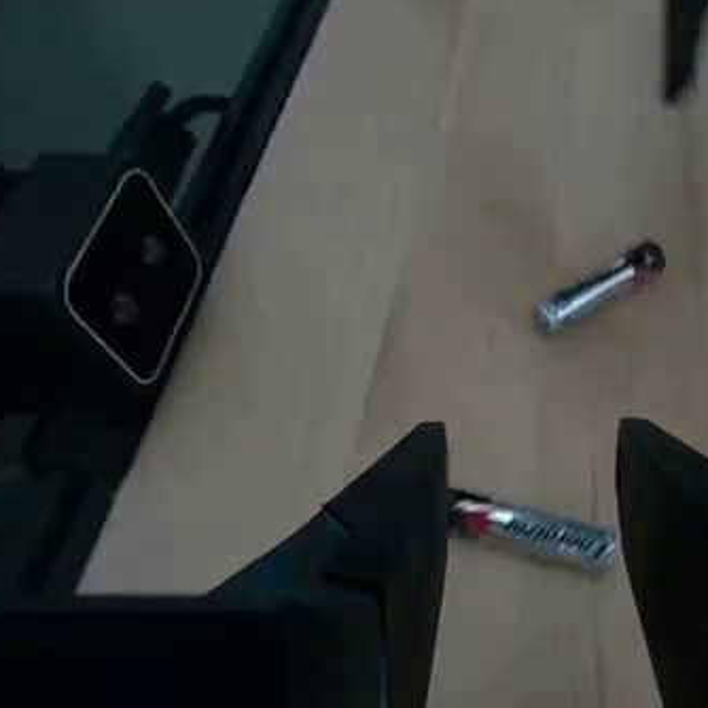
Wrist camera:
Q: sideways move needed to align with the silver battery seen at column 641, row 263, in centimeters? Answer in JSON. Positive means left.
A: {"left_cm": -4.5}
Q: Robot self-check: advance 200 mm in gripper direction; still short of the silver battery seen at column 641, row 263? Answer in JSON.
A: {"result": false}
